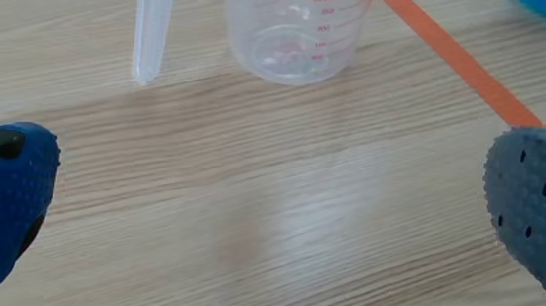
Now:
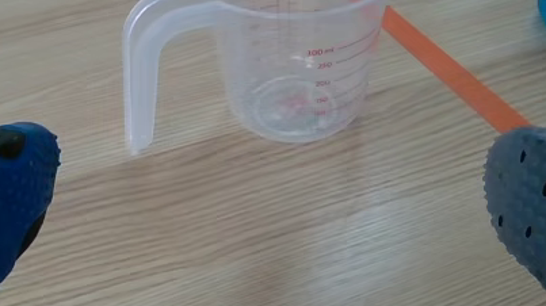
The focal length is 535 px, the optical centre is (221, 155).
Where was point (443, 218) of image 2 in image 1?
[420, 158]
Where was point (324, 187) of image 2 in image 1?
[315, 126]
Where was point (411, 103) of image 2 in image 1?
[395, 58]
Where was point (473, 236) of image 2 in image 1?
[444, 174]
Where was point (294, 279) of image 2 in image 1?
[287, 202]
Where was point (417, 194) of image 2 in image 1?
[398, 136]
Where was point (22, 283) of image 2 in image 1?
hidden
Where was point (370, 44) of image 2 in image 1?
out of view
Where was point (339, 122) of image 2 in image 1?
[332, 68]
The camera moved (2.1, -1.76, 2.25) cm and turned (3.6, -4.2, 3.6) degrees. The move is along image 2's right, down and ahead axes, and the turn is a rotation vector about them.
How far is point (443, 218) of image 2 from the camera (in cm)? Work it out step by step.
Same point in image 1: (420, 158)
Lens distortion: small
Corrected for the turn = (420, 158) rotated by (-3.6, 4.2, -3.6) degrees = (467, 178)
Disparity in y = 178 − 218 = -40 px
Pixels from centre = 178 − 155 = 23 px
Depth = (focal length × move down − pixels from centre × move ahead) ÷ disparity = (535 × (-1.76) − 23 × 2.25) ÷ (-40) = (-941.6 − 51.75) ÷ (-40) = -993.35 ÷ (-40) = 24.8 cm
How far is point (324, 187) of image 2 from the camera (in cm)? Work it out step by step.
Same point in image 1: (315, 126)
Lens distortion: small
Corrected for the turn = (315, 126) rotated by (-3.6, 4.2, -3.6) degrees = (355, 152)
Disparity in y = 152 − 187 = -35 px
Pixels from centre = 152 − 155 = -3 px
Depth = (focal length × move down − pixels from centre × move ahead) ÷ disparity = (535 × (-1.76) − (-3) × 2.25) ÷ (-35) = (-941.6 − (-6.75)) ÷ (-35) = -934.85 ÷ (-35) = 26.7 cm
